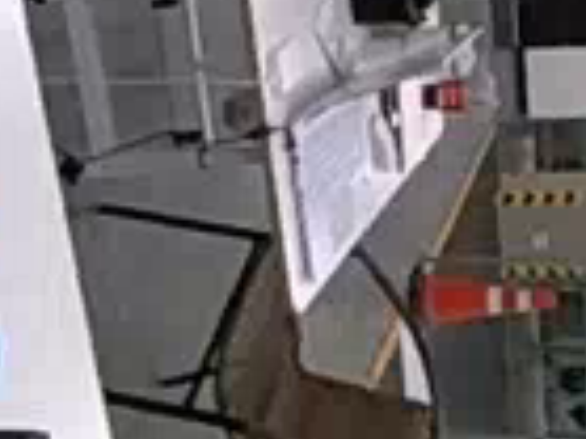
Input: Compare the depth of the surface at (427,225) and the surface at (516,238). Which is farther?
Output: the surface at (516,238)
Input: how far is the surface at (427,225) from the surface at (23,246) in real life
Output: roughly 17.7 feet
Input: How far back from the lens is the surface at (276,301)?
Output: roughly 6.6 feet
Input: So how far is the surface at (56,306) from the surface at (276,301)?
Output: roughly 4.5 feet
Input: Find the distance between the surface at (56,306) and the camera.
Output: roughly 2.2 feet
